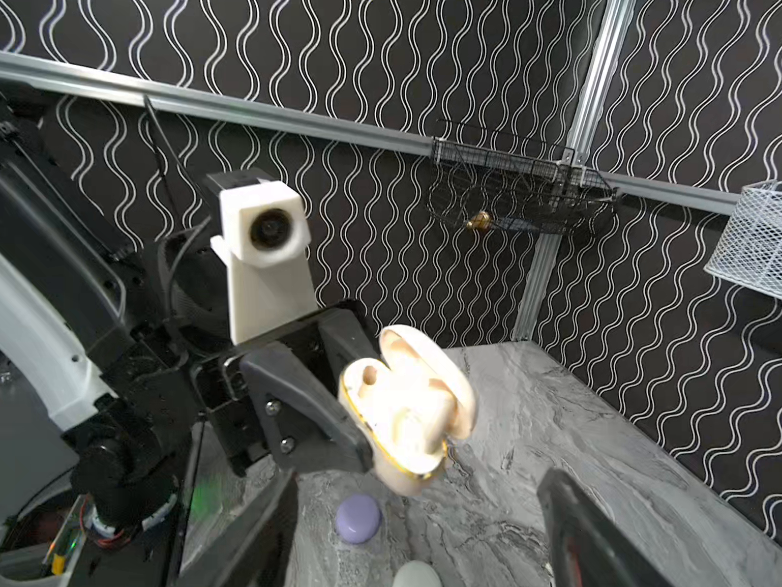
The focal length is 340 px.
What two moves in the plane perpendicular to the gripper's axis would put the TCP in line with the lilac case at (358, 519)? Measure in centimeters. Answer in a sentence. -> Aligning the claw with the lilac case at (358, 519) in the gripper's own frame takes 6.6cm to the left and 28.8cm down.
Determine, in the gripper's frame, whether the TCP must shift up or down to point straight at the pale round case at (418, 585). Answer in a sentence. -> In gripper coordinates, pointing straight at the pale round case at (418, 585) requires the gripper to move down.
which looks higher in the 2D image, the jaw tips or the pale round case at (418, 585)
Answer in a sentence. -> In the 2D image, the jaw tips appear higher than the pale round case at (418, 585).
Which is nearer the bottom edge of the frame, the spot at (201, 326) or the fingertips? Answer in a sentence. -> The fingertips are nearer the bottom of the frame than the spot at (201, 326).
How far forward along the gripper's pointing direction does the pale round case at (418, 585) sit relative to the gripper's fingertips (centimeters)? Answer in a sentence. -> Along where the gripper points, the separation between its tips and the pale round case at (418, 585) is 11.4cm.
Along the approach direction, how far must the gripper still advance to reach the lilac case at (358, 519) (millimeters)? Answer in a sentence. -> The forward offset of the lilac case at (358, 519) from the gripper's fingertips along the gripper's axis is 171mm.
